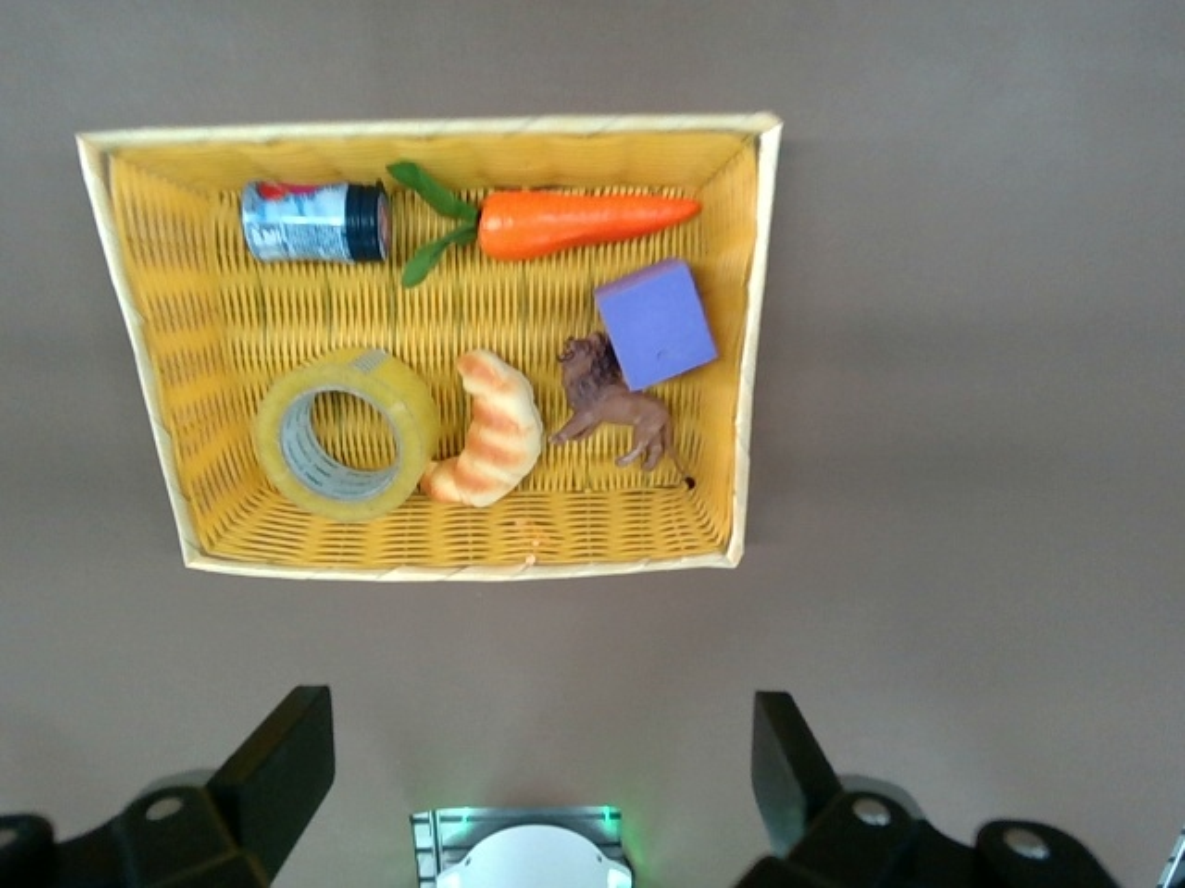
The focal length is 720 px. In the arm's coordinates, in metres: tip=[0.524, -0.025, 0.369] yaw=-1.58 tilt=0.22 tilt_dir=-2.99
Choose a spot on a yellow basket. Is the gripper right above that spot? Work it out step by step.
Yellow basket: pixel (219, 322)
Where the gripper would land: (557, 361)
Offset right in the image ≈ -0.231 m
Offset up in the image ≈ 0.031 m
Image right, in the arm's axes = (cos(yaw), sin(yaw)) = (cos(-1.58), sin(-1.58)) = (-0.009, -1.000)
Image up, in the arm's axes = (-sin(yaw), cos(yaw)) = (1.000, -0.009)
Move = offset right · image right + offset up · image up = -0.231 · (-0.009, -1.000) + 0.031 · (1.000, -0.009) = (0.033, 0.231) m
Goal = tip + move = (0.524, -0.025) + (0.033, 0.231) = (0.557, 0.206) m
Length of the move = √(0.033² + 0.231²) = 0.233 m
Lined up (within 0.02 m)? 0.233 ≥ 0.02, so no
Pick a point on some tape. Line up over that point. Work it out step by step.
Tape: pixel (339, 491)
Where the gripper would land: (557, 361)
Offset right in the image ≈ -0.152 m
Offset up in the image ≈ -0.079 m
Image right, in the arm's axes = (cos(yaw), sin(yaw)) = (cos(-1.58), sin(-1.58)) = (-0.009, -1.000)
Image up, in the arm's axes = (-sin(yaw), cos(yaw)) = (1.000, -0.009)
Move = offset right · image right + offset up · image up = -0.152 · (-0.009, -1.000) + (-0.079) · (1.000, -0.009) = (-0.078, 0.153) m
Goal = tip + move = (0.524, -0.025) + (-0.078, 0.153) = (0.446, 0.128) m
Length of the move = √((-0.078)² + 0.153²) = 0.172 m
Lined up to begin with (within 0.02 m)? 0.172 ≥ 0.02, so no
